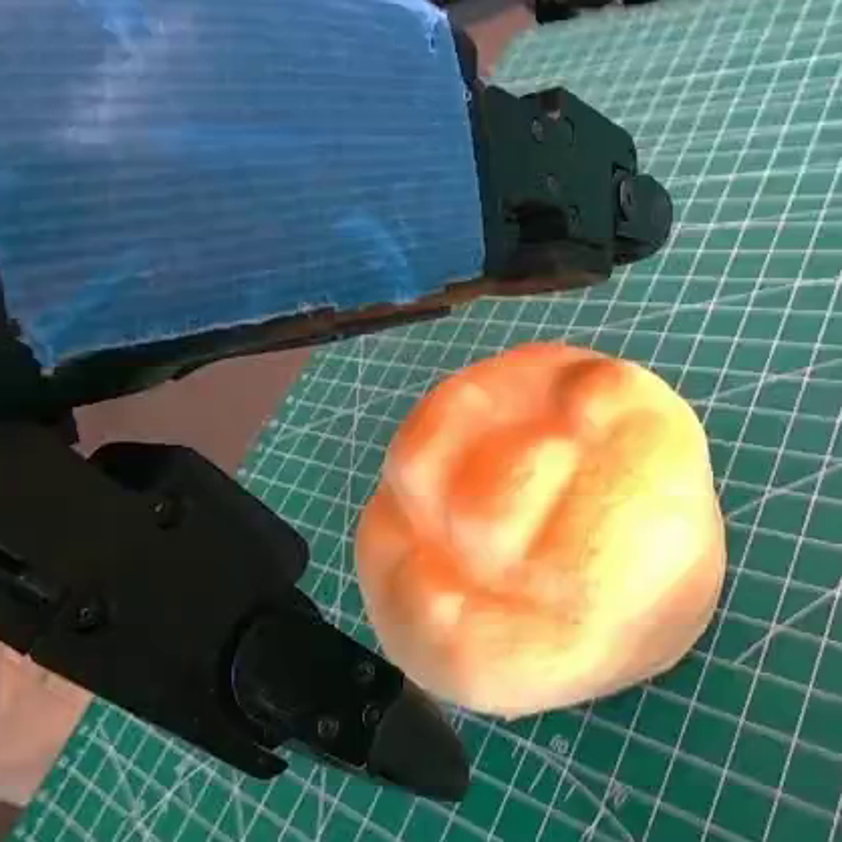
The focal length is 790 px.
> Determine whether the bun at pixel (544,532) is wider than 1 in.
Yes
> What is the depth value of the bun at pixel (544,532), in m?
0.141 m
